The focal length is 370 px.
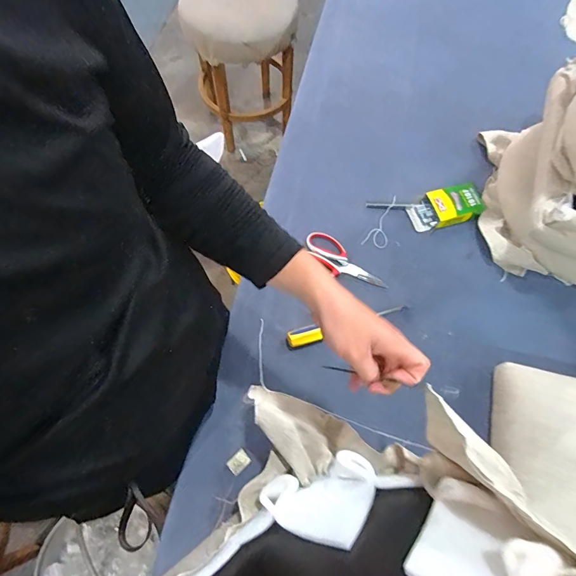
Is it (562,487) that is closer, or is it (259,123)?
(562,487)

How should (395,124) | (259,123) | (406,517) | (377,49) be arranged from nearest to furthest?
1. (406,517)
2. (395,124)
3. (377,49)
4. (259,123)

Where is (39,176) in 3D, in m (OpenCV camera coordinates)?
(-0.141, -0.063, 0.209)

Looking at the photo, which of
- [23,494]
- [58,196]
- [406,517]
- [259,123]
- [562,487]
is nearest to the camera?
[58,196]

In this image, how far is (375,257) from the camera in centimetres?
78.9

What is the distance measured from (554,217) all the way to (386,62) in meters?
0.68

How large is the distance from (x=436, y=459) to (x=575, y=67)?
2.866 ft

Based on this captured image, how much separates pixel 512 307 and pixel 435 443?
392 mm

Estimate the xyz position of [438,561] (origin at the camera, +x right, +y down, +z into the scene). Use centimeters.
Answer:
(15.8, 28.6, 38.8)

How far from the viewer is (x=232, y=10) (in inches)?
57.02

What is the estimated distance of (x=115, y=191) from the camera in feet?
0.89

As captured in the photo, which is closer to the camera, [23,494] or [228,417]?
[23,494]

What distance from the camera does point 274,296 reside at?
738 millimetres

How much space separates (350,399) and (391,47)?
101.5 centimetres

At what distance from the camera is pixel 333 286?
423 mm

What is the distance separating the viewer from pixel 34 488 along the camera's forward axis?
1.012 ft

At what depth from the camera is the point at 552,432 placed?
586mm

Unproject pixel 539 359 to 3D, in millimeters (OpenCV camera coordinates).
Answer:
(482, 137, 710)

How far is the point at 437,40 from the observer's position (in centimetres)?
107.8

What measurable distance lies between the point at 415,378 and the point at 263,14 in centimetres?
154.4

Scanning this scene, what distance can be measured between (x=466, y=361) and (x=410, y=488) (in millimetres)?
279

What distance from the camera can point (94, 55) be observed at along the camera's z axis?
236mm

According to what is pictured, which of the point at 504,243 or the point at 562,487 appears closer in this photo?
the point at 562,487
